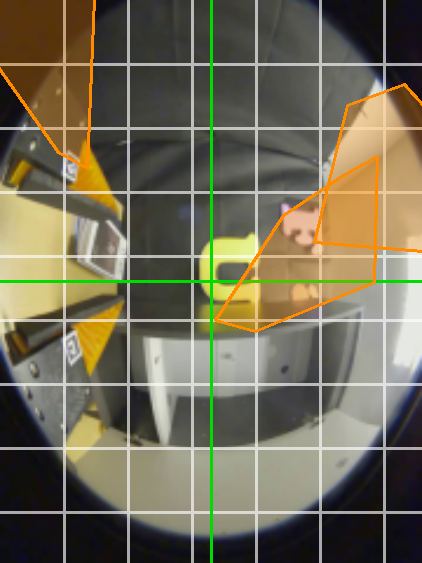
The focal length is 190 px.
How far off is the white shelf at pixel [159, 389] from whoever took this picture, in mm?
418
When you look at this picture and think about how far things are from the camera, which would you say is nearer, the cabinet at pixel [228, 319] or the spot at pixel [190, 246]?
cabinet at pixel [228, 319]
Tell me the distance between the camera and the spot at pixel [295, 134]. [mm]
682
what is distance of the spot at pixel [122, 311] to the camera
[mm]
493
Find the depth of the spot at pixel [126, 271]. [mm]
849
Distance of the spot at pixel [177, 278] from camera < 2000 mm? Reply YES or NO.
YES.
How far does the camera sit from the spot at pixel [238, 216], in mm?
882
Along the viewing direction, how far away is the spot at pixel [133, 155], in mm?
794
